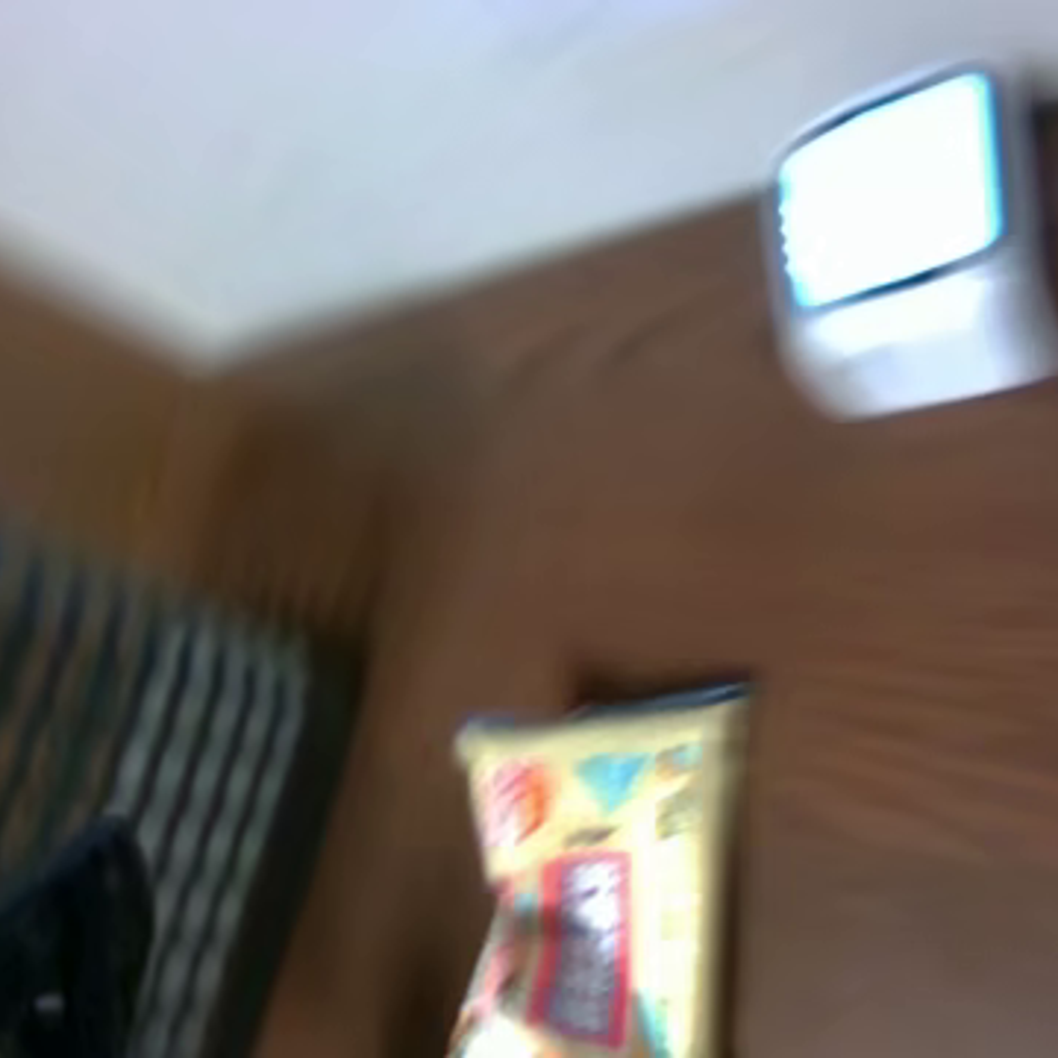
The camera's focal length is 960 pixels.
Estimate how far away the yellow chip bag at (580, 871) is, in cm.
41.9
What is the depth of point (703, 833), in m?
0.41
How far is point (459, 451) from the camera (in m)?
0.65
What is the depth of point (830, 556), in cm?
43.7
